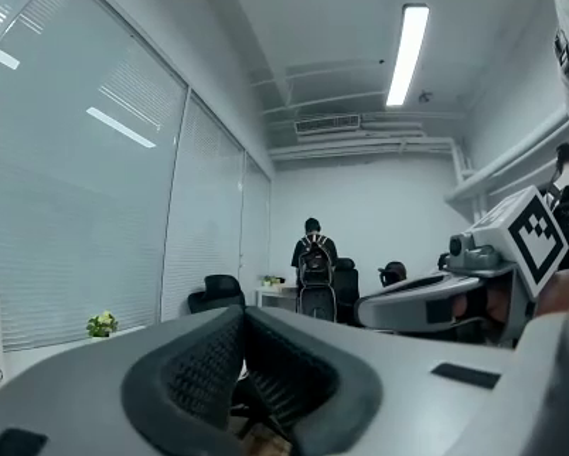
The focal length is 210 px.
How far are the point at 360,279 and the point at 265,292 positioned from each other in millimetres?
1378

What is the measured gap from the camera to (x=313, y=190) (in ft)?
11.040

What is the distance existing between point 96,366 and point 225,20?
8.957ft

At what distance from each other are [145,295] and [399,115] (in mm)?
3512

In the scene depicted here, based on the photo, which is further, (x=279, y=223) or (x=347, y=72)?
(x=279, y=223)

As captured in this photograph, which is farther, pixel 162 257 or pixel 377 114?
pixel 377 114

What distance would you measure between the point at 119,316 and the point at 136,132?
0.923 m

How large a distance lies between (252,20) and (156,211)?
2040 mm

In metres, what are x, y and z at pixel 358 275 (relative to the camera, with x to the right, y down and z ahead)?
(1.069, 0.682, 3.069)

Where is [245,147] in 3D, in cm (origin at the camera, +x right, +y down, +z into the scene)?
(-41.4, -89.0, 222.1)

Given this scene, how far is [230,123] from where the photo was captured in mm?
1837

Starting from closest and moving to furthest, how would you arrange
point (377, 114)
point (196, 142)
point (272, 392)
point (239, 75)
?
point (272, 392) → point (196, 142) → point (239, 75) → point (377, 114)

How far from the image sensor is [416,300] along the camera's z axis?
154 millimetres

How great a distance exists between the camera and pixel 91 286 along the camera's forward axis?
0.644 meters

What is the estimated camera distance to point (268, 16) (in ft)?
4.824

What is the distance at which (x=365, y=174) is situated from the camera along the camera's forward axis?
3275 millimetres

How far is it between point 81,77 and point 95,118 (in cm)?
19.3

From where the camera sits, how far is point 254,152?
249.5 cm

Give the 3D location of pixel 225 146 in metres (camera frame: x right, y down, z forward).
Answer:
(-0.528, -0.756, 1.817)

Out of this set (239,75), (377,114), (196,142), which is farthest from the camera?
(377,114)

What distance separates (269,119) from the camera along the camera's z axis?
3070 millimetres

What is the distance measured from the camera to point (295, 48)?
6.240 feet

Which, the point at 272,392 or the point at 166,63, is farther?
the point at 166,63
